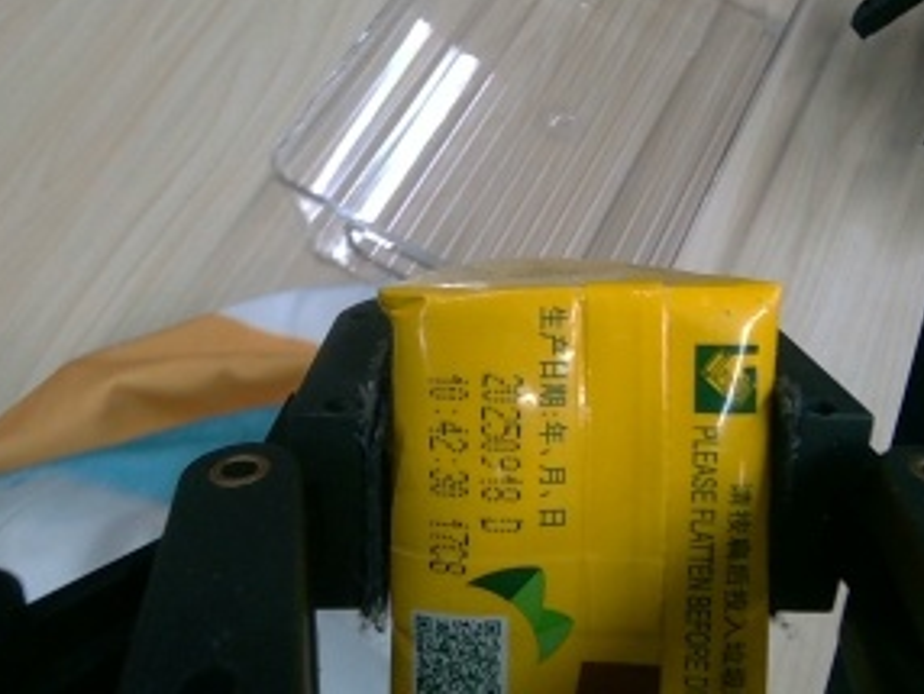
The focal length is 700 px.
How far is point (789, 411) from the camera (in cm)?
7.4
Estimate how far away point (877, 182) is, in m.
0.371
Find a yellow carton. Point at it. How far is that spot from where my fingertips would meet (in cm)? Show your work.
Where the fingertips would meet: at (544, 353), depth ≈ 11.4 cm
Yellow carton: at (586, 369), depth ≈ 7.3 cm
Forward = object depth - fingertip depth = 7.3 - 11.4 = -4.1 cm
Right of the fingertips ≈ 0.1 cm
Down from the fingertips ≈ -0.1 cm
Straight-line distance = √(forward² + right² + down²) = √((-4.1)² + 0.1² + (-0.1)²) = 4.1 cm
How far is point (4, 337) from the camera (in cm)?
32.0
